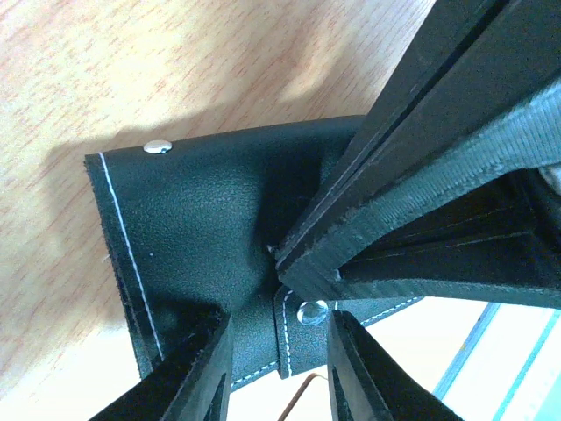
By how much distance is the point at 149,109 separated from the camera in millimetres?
86

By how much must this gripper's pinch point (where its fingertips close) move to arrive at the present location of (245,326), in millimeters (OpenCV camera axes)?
(-10, 1, 4)

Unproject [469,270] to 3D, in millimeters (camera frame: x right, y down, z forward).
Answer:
(44, 14, 78)

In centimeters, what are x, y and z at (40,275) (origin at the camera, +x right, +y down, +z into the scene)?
(-5.8, 1.7, 8.3)

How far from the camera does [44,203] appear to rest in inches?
3.13

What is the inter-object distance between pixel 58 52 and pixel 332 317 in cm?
9.0

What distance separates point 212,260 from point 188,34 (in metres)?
0.06

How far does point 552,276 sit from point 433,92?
48 mm

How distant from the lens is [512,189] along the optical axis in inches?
3.37

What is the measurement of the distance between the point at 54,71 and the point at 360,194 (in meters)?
0.07

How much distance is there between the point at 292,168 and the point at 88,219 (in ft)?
0.18

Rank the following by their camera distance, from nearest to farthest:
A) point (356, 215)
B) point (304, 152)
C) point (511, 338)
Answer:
point (356, 215), point (304, 152), point (511, 338)

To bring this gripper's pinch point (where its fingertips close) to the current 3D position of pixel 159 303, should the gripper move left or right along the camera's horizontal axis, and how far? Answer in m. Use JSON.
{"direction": "left", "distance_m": 0.030}

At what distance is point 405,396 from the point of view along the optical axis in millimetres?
54

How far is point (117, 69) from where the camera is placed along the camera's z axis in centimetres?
8.1

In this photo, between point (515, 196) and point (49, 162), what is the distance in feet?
0.37

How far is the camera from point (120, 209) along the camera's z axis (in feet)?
0.24

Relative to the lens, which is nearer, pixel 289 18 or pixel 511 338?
pixel 289 18

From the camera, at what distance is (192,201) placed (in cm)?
8.3

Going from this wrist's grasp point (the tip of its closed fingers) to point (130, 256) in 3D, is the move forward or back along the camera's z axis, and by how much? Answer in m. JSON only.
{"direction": "back", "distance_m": 0.017}

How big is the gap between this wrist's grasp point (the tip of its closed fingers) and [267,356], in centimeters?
1.7

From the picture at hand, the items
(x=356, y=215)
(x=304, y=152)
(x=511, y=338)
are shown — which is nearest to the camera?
(x=356, y=215)

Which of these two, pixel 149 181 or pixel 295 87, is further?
pixel 295 87

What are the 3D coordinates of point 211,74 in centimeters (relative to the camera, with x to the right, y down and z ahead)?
(-1.8, -3.6, 9.2)

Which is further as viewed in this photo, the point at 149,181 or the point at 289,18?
the point at 289,18

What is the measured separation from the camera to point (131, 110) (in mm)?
84

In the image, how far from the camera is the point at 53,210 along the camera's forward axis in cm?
8.1
